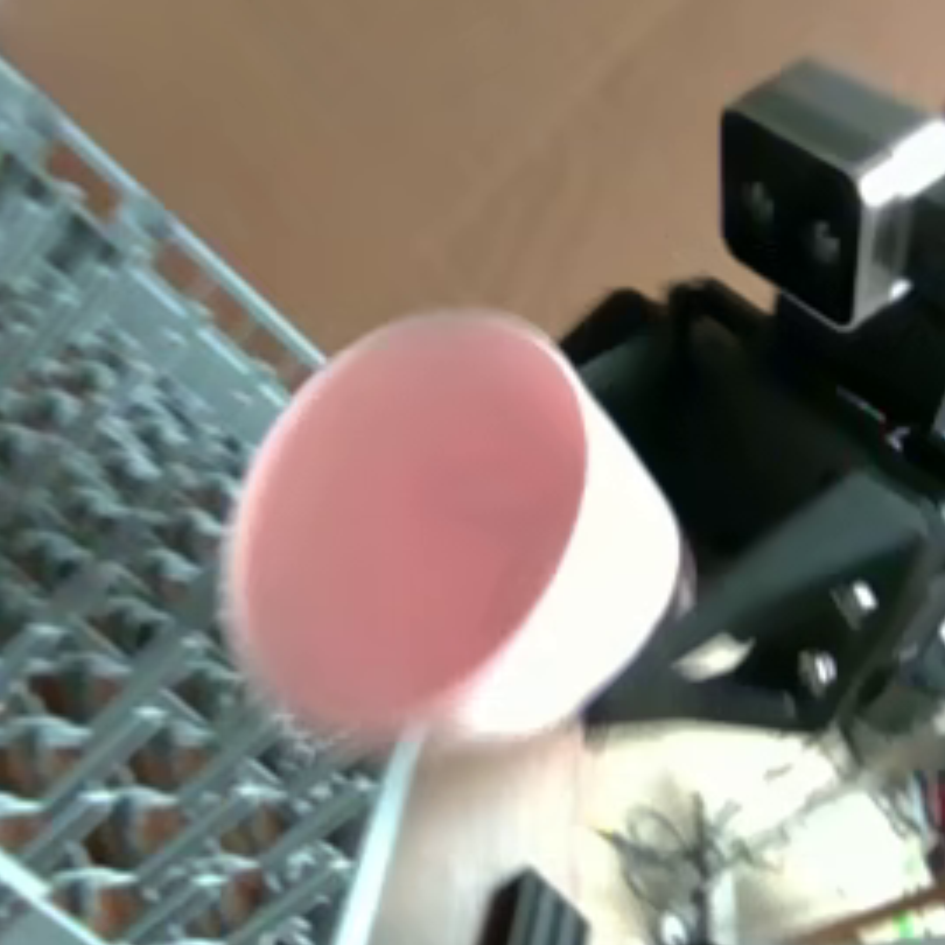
- What's the grasp width for the pink cup? Roughly is fine. Use a full sentence.
- The breadth of the pink cup is about 3 inches.
- In this picture, how far from the camera is the pink cup? Roughly is fine. Use a full sentence.
- Seen from the camera, the pink cup lies at a depth of 8 inches.
